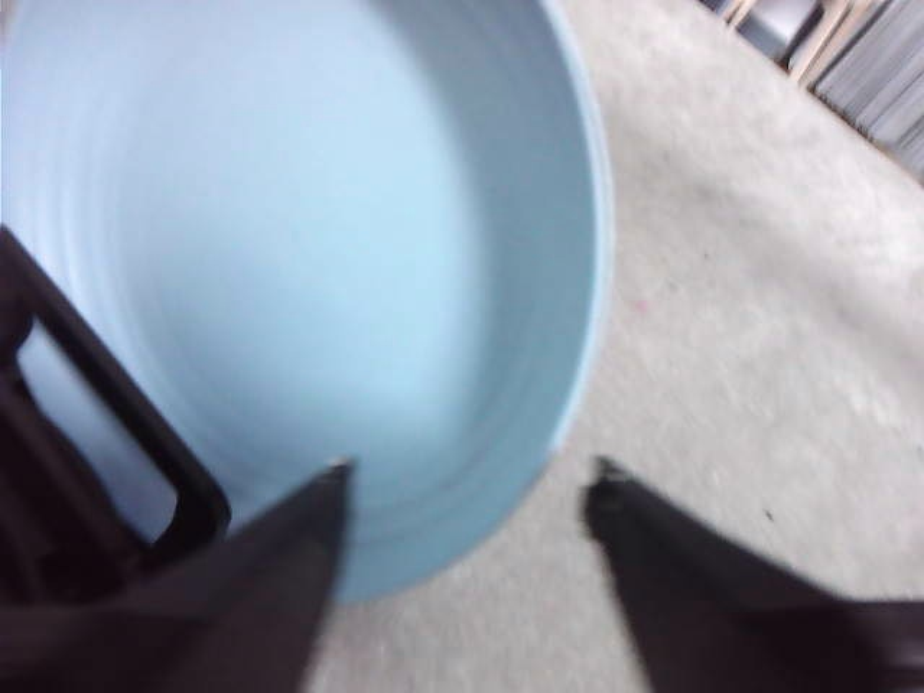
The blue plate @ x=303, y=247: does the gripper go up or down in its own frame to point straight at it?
up
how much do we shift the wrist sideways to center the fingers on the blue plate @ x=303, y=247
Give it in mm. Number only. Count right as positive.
-52
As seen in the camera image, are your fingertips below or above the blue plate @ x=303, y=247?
below
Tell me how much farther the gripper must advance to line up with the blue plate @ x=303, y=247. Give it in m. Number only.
0.092
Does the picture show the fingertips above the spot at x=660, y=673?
yes
